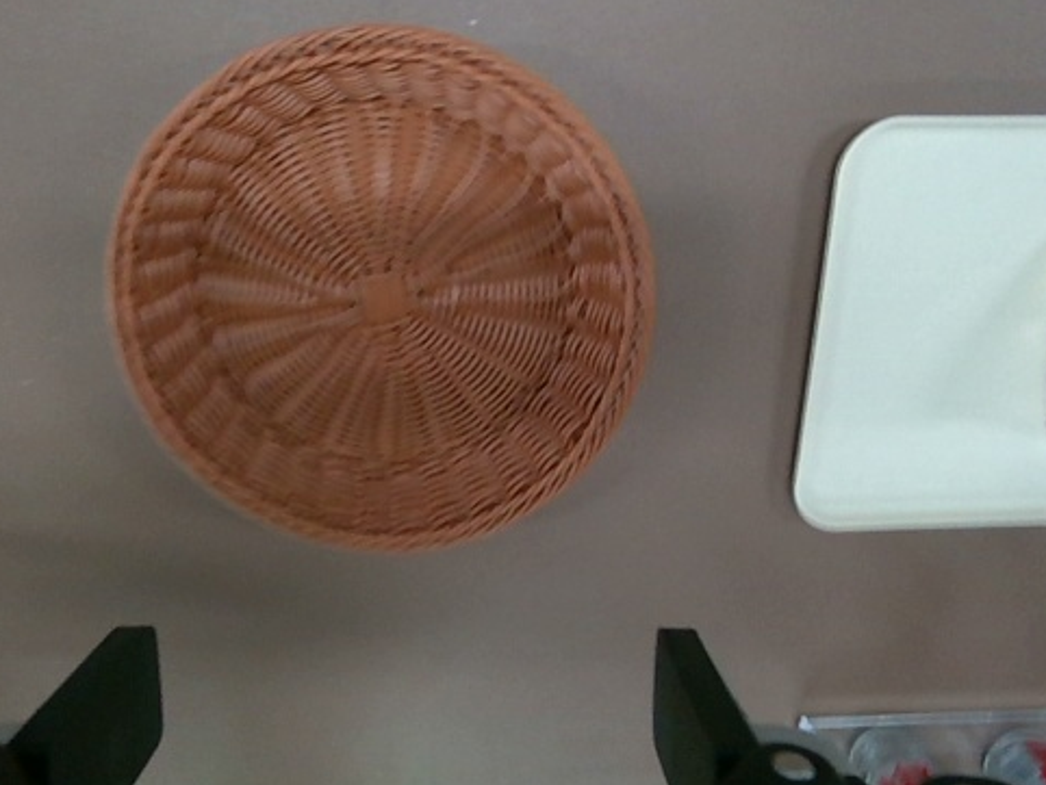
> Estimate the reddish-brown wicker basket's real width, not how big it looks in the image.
Around 285 millimetres
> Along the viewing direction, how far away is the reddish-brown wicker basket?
Around 492 millimetres
